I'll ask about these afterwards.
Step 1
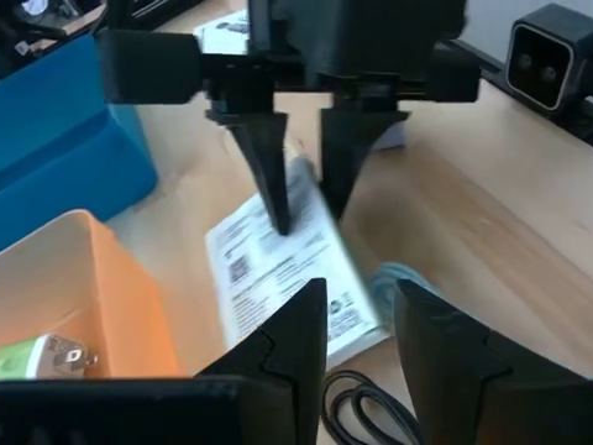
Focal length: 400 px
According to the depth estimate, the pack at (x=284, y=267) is 219 mm from the camera.
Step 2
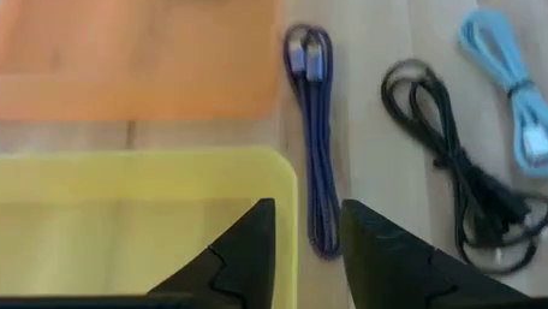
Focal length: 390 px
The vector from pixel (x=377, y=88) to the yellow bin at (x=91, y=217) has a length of 192 mm.
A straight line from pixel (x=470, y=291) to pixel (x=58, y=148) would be 260 mm long.
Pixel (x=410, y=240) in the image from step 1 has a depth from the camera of 227 mm.
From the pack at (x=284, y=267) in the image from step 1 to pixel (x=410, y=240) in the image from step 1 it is 74 mm.
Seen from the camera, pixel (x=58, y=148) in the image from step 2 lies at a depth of 253 mm.
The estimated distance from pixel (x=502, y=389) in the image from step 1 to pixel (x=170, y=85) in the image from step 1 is 162 mm.
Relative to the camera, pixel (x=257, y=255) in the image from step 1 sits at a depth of 234 mm.
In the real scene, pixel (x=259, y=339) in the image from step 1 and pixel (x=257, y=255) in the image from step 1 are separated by 164 mm, point to point.
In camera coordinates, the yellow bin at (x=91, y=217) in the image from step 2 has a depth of 232 mm.
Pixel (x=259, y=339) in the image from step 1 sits 70 mm from the camera.
